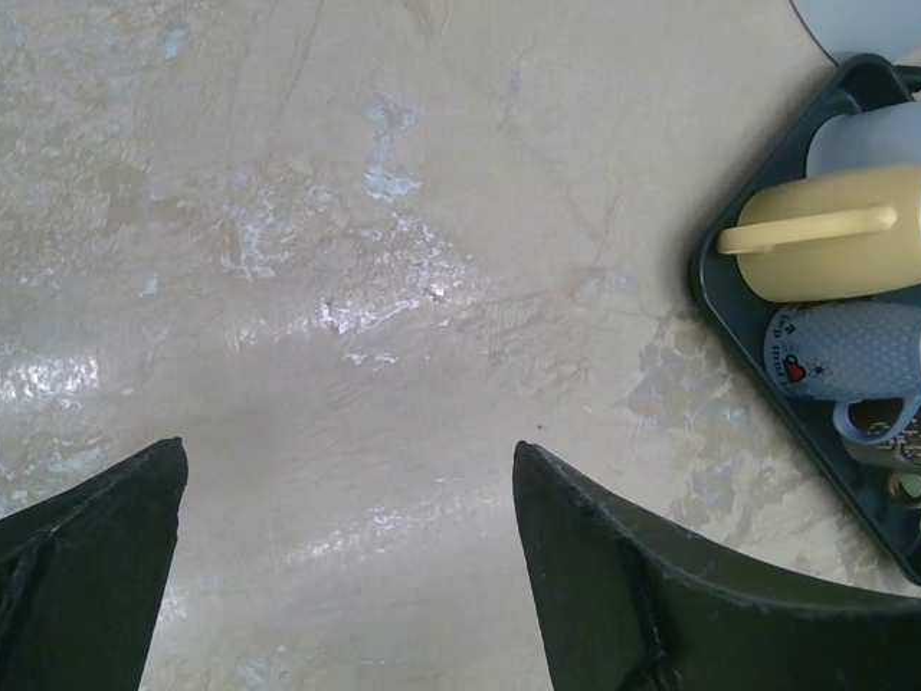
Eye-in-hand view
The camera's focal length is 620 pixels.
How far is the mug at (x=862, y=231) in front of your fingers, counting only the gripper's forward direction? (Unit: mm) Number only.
191
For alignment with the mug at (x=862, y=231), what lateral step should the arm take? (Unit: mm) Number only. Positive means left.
-272
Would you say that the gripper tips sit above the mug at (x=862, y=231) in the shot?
no
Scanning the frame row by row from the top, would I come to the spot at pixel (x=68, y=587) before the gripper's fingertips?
no
